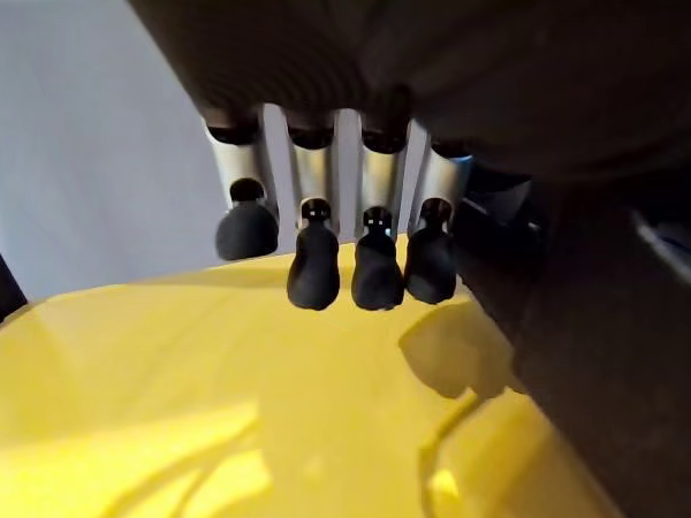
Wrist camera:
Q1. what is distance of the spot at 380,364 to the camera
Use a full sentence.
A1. In camera coordinates, the spot at 380,364 has a depth of 6.8 inches.

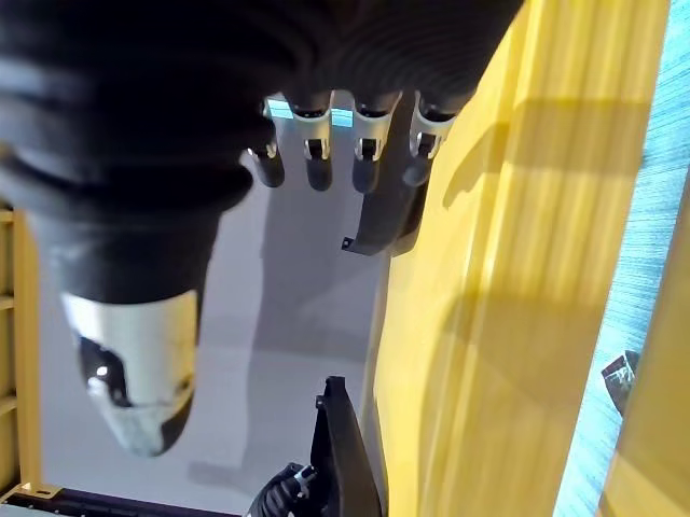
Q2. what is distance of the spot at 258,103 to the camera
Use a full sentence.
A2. In camera coordinates, the spot at 258,103 has a depth of 2.5 inches.

